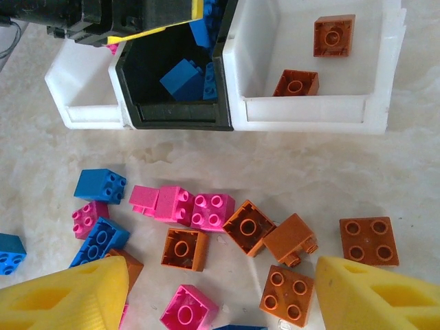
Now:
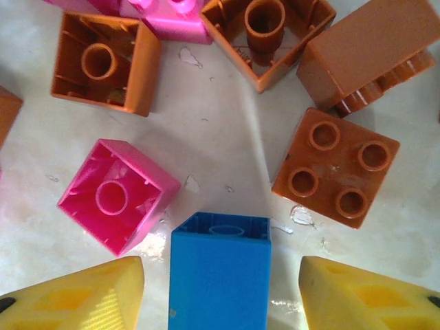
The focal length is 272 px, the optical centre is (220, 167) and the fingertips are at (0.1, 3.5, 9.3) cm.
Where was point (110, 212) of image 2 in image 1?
[184, 322]
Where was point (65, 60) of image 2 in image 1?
[168, 248]
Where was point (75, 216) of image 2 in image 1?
[167, 325]
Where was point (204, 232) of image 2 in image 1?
out of view
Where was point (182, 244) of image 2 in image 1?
out of view
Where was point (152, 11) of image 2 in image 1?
[203, 226]
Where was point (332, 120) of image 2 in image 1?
[279, 271]
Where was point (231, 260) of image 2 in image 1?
out of view
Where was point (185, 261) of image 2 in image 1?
out of view
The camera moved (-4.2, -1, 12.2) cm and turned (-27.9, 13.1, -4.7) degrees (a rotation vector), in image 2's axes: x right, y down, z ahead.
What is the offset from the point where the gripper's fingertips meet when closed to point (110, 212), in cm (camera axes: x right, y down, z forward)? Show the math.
In image 1: (184, 322)
Lens distortion: small
Corrected for the turn = (184, 322) rotated by (27.9, -13.1, 4.7) degrees = (119, 174)
Parallax in y = 174 − 212 = -38 px
Pixels from centre = 174 − 167 = 7 px
Depth = (focal length × move down − pixels from centre × move ahead) / parallax = (272 × (-1) − 7 × 12.2) / (-38) = (-272 − 85.4) / (-38) = -357.4 / (-38) = 9.4 cm
Right of the camera = (x − centre x) × depth / focal length = (110 − 220) × 9.4 / 272 = -3.8 cm
Down from the camera = (y − centre y) × depth / focal length = (212 − 167) × 9.4 / 272 = 1.6 cm
Offset = (right, down, depth) − fingertips = (-3.8, 1.6, 9.4) − (0.1, 3.5, 9.3) = (-3.9, -1.9, 0.1) cm
Would closing now pinch that exact spot? maybe
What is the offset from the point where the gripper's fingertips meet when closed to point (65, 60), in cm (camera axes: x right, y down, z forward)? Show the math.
In image 1: (168, 248)
Lens distortion: too large to triangulate
Estimated depth ≈ 10.0 cm
Right of the camera = (x − centre x) × depth / focal length = (65 − 220) × 10.0 / 272 = -5.7 cm
Down from the camera = (y − centre y) × depth / focal length = (60 − 167) × 10.0 / 272 = -3.9 cm
Offset = (right, down, depth) − fingertips = (-5.7, -3.9, 10.0) − (0.1, 3.5, 9.3) = (-5.8, -7.4, 0.7) cm
Would closing now pinch that exact spot? no
